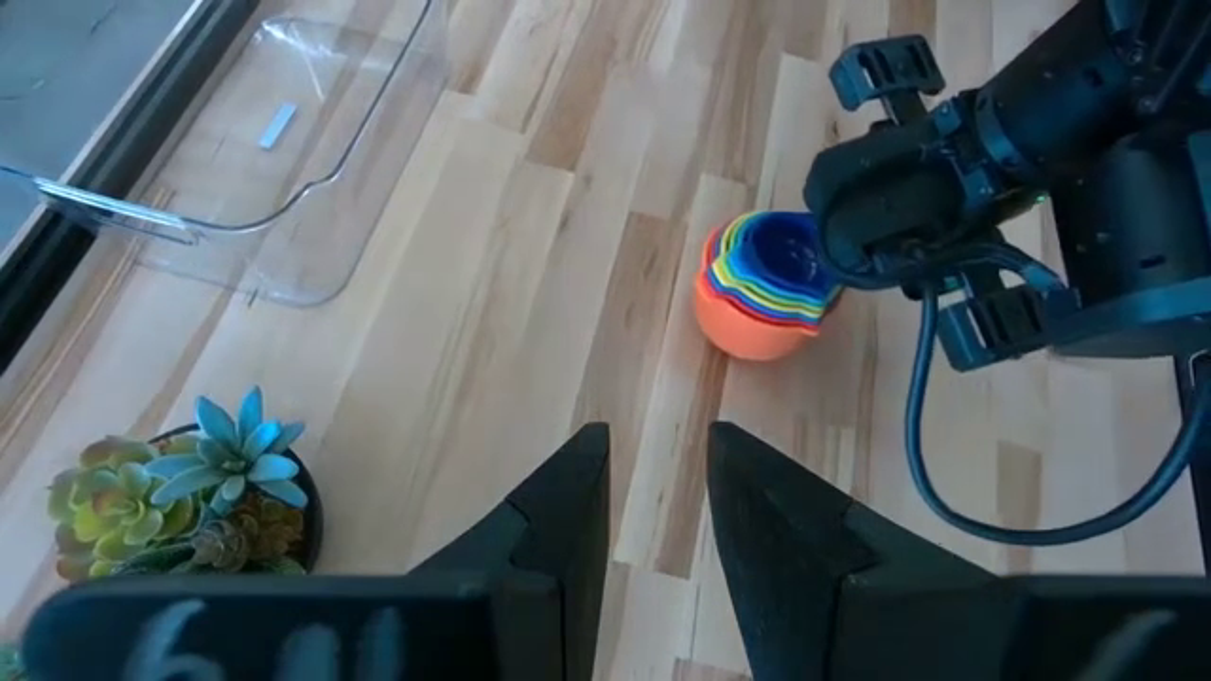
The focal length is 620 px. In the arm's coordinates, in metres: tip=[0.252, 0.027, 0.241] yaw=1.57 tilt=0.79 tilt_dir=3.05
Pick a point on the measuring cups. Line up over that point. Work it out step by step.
Measuring cups: pixel (769, 284)
Spot straight below the gripper: (588, 574)
Offset right in the picture ≈ 0.091 m
Offset up in the picture ≈ 0.141 m
Picture right, in the arm's axes = (cos(yaw), sin(yaw)) = (cos(1.57), sin(1.57)) = (0.001, 1.000)
Picture up, in the arm's axes = (-sin(yaw), cos(yaw)) = (-1.000, 0.001)
Move = offset right × picture right + offset up × picture up = 0.091 × (0.001, 1.000) + 0.141 × (-1.000, 0.001) = (-0.141, 0.091) m
Target = tip + move = (0.252, 0.027) + (-0.141, 0.091) = (0.111, 0.118) m
Distance to move = √((-0.141)² + 0.091²) = 0.168 m
Lined up to begin with (within 0.02 m)? 0.168 ≥ 0.02, so no
